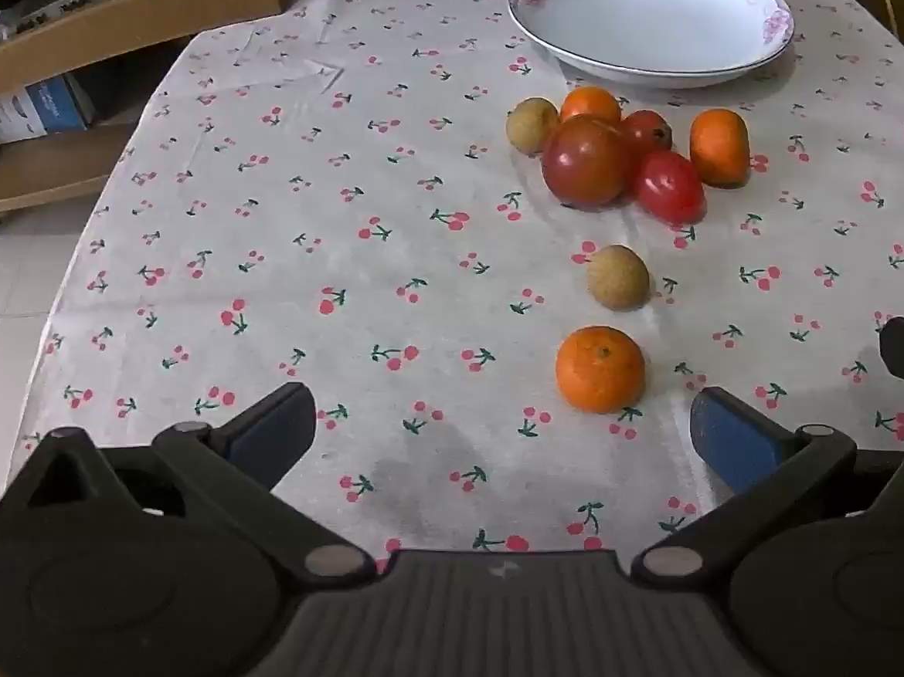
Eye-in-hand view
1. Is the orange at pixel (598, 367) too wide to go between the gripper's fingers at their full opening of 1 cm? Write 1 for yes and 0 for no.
1
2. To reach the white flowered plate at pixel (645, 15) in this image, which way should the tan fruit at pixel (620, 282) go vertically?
up
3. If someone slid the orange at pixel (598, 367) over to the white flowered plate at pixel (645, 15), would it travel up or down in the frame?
up
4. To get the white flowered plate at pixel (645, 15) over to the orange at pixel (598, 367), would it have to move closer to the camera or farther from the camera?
closer
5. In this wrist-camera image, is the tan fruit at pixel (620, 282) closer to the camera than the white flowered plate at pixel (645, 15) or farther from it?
closer
